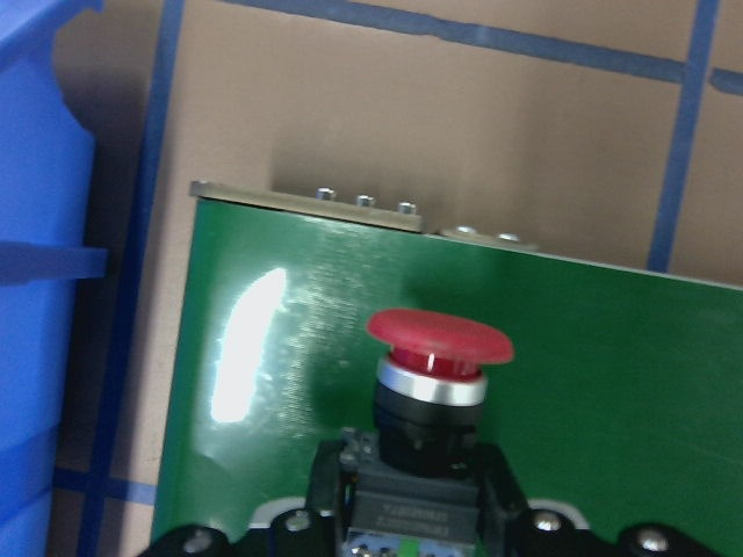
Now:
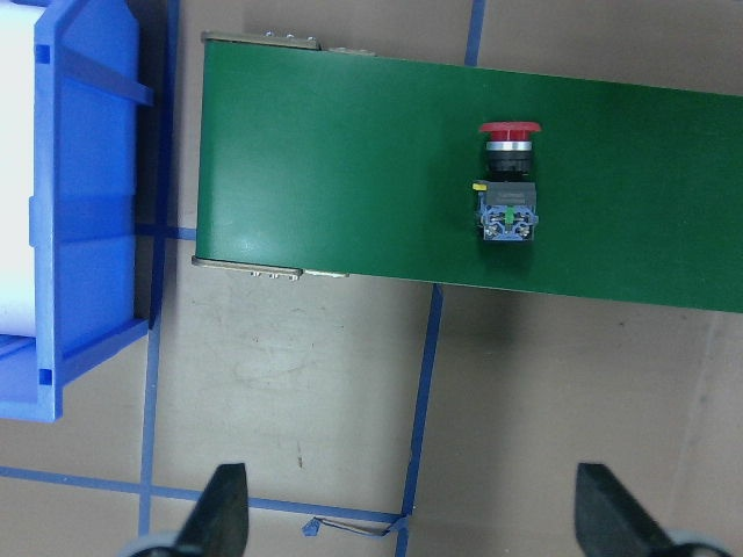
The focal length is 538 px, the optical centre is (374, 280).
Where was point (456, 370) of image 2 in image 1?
out of view
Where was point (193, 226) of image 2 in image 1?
[152, 483]
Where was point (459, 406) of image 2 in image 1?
out of view
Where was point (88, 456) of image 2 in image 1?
out of view
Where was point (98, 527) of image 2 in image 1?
out of view
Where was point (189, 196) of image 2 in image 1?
[153, 430]
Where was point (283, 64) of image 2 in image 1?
[348, 254]
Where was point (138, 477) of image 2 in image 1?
out of view
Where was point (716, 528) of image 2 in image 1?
out of view
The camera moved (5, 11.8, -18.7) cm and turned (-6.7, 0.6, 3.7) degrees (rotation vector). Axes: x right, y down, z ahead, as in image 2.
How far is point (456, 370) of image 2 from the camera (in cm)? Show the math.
In image 1: out of view, so can't triangulate
Depth ~ 47.1 cm
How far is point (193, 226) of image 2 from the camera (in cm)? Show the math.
In image 1: (152, 483)
Lens distortion: small
With the camera's turn undone = (152, 483) rotated by (6.7, -0.6, -3.7) degrees = (165, 428)
Parallax in y = 428 - 226 = 202 px
Pixels from centre = 428 - 280 = 148 px
Depth = (focal length * move down - pixels from centre * move ahead) / parallax = (538 * 11.8 - 148 * (-18.7)) / 202 = (6348.4 - (-2767.6)) / 202 = 9116 / 202 = 45.1 cm
